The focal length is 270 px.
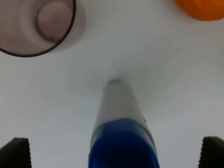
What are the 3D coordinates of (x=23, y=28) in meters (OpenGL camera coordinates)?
(-0.081, 0.051, -0.243)

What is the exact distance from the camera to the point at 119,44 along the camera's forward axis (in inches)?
11.05

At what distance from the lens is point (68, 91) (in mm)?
289

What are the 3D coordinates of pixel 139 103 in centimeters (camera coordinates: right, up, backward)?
(3.0, -2.1, -29.1)

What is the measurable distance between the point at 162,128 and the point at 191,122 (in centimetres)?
3.2

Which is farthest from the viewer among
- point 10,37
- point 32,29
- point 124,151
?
point 32,29

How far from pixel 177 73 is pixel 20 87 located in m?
0.168

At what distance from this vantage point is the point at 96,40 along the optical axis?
0.920 ft

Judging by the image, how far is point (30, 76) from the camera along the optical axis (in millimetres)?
286

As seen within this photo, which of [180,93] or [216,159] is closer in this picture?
[216,159]

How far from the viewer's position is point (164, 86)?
28.8 cm

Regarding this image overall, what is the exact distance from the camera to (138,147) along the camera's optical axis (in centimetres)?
11.8

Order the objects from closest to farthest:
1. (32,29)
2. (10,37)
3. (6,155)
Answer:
(6,155)
(10,37)
(32,29)

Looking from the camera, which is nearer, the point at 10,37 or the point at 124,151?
the point at 124,151

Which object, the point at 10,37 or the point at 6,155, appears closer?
the point at 6,155

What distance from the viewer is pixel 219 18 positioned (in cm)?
24.1

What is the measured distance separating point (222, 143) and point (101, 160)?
50 mm

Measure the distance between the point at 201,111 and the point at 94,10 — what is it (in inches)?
6.15

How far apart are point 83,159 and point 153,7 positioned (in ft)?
0.591

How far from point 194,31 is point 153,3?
51 millimetres

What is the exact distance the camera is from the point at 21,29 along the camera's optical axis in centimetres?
23.8

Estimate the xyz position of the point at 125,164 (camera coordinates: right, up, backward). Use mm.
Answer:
(6, -35, -118)

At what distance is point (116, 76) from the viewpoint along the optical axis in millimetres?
286
